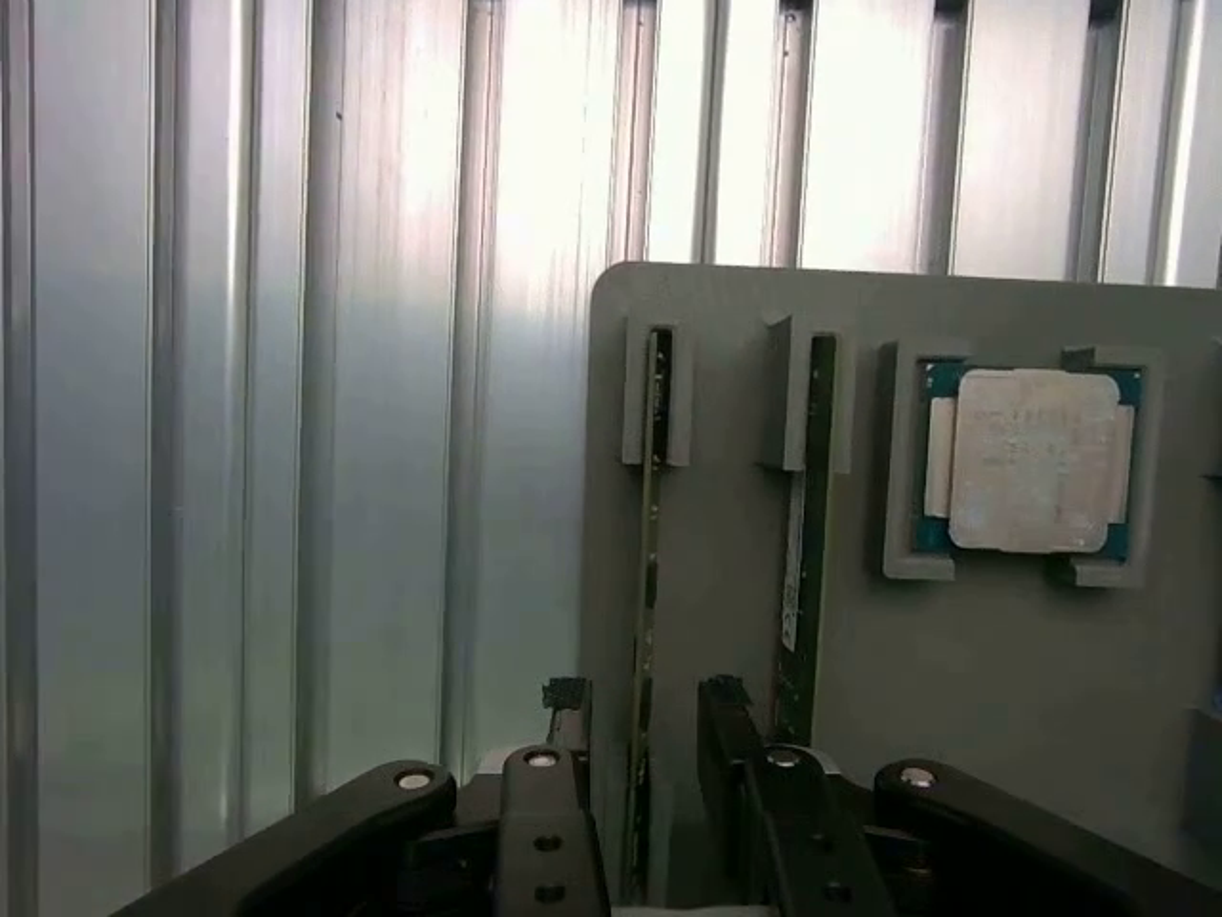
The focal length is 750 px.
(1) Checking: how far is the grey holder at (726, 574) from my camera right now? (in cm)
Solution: 19.2
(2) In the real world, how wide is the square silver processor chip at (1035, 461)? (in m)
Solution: 0.043
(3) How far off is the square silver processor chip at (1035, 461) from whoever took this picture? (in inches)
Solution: 7.0
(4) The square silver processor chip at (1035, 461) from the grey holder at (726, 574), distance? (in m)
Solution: 0.078
